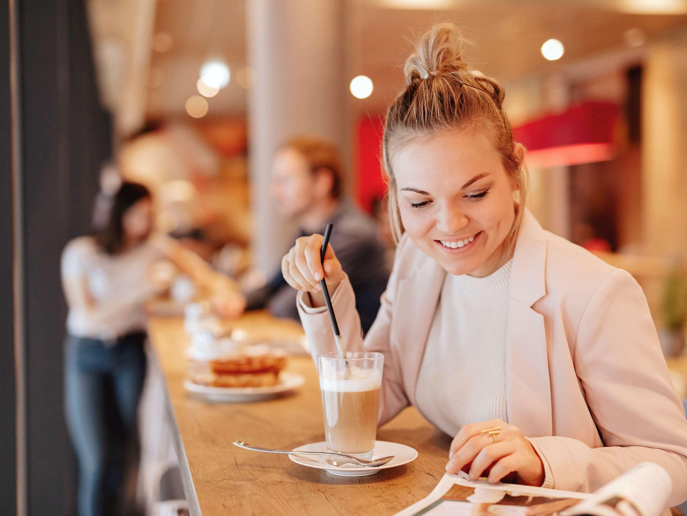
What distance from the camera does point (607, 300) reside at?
113 cm

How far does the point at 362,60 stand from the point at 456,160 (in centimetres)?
783

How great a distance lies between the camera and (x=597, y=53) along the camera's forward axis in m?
8.67

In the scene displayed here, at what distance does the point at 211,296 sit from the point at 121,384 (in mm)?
1045

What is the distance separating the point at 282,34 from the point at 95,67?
353 centimetres

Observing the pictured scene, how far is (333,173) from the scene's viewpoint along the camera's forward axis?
3.41m

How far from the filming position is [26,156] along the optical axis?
8.52ft

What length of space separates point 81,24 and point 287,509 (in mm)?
5172

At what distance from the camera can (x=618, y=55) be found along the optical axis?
8617 millimetres

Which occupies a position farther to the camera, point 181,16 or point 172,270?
point 181,16

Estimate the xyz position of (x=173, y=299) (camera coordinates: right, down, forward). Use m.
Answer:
(-1.17, 0.29, 4.70)

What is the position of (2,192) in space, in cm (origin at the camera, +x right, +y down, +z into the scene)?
(-85, -16, 170)

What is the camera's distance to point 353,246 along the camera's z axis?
304 cm

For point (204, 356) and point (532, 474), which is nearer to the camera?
point (532, 474)

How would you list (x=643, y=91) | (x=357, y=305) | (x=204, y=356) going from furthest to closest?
(x=643, y=91) → (x=357, y=305) → (x=204, y=356)

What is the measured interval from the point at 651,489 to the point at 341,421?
498 mm

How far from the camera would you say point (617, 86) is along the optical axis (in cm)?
888

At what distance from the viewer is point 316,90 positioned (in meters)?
4.59

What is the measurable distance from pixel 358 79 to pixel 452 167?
13.1 feet

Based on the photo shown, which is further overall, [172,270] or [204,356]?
[172,270]

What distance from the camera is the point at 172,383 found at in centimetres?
205

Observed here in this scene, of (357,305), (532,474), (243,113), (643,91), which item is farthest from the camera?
(243,113)

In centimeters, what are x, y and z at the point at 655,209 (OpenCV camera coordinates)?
(373, -58, 818)
